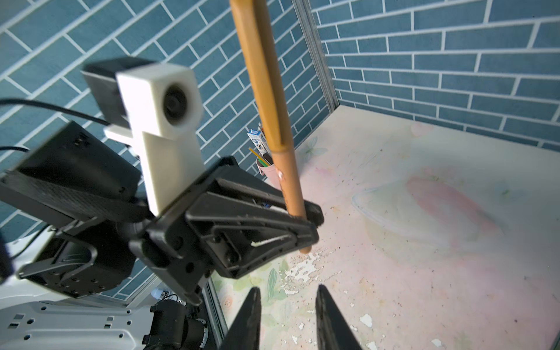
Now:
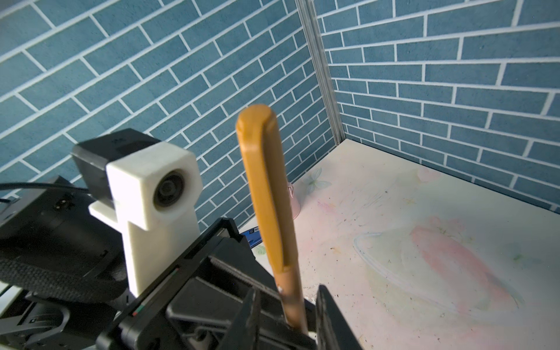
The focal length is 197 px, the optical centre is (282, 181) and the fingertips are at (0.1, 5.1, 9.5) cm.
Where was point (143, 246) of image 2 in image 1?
[157, 163]
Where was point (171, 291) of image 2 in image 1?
[186, 203]
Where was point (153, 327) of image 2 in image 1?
[175, 228]
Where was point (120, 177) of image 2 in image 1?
[132, 84]
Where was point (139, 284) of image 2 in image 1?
[158, 202]
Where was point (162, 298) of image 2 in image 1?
[180, 208]
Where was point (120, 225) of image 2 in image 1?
[135, 140]
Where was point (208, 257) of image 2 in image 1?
[215, 180]
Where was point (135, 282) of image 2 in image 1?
[154, 200]
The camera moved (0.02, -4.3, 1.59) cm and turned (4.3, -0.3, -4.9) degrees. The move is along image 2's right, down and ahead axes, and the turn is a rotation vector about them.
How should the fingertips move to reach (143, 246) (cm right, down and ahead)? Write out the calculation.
Same point in image 1: (157, 163)
Lens distortion: small
Without the rotation = (157, 163) rotated by (-4.3, 0.3, 4.9) degrees = (161, 167)
Disparity in y = 167 - 246 = -79 px
Pixels from centre = 167 - 181 = -14 px
Depth = (focal length * move down - pixels from centre * move ahead) / disparity = (197 * (-4.3) - (-14) * 1.59) / (-79) = (-847.1 - (-22.26)) / (-79) = -824.84 / (-79) = 10.4 cm
Right of the camera ≈ -7.4 cm
Down from the camera ≈ 3.2 cm
Offset = (right, down, depth) - fingertips = (-7.4, 3.2, 10.4) - (0.1, 5.1, 9.5) = (-7.5, -1.9, 0.9) cm
Between the fingers? no
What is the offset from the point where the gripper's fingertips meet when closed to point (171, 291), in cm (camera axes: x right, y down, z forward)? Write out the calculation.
Same point in image 1: (186, 203)
Lens distortion: small
Without the rotation = (186, 203) rotated by (-4.3, 0.3, 4.9) degrees = (184, 210)
Disparity in y = 210 - 291 = -81 px
Pixels from centre = 210 - 181 = 29 px
Depth = (focal length * move down - pixels from centre * move ahead) / disparity = (197 * (-4.3) - 29 * 1.59) / (-81) = (-847.1 - 46.11) / (-81) = -893.21 / (-81) = 11.0 cm
Right of the camera ≈ -6.3 cm
Down from the camera ≈ 5.8 cm
Offset = (right, down, depth) - fingertips = (-6.3, 5.8, 11.0) - (0.1, 5.1, 9.5) = (-6.4, 0.7, 1.5) cm
Between the fingers? no
